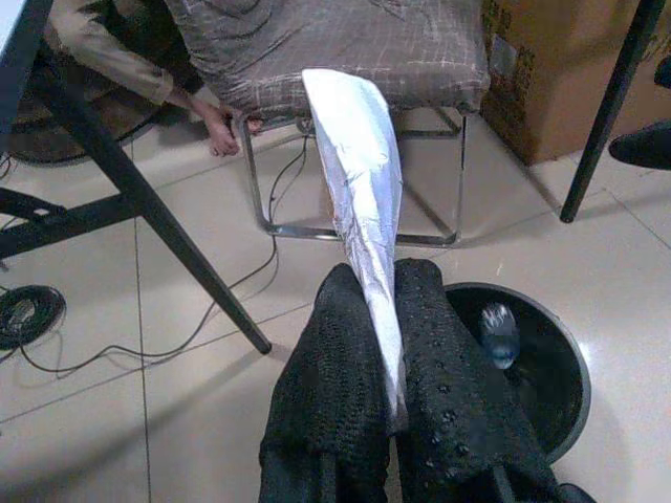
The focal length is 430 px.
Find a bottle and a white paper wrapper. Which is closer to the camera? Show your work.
Bottle: pixel (499, 334), depth ≈ 57.6 cm
White paper wrapper: pixel (350, 110), depth ≈ 9.6 cm
Compare the depths: 9.6 < 57.6
Answer: white paper wrapper
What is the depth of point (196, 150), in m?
1.174
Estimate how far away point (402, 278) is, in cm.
7.9
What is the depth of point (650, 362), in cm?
71.7
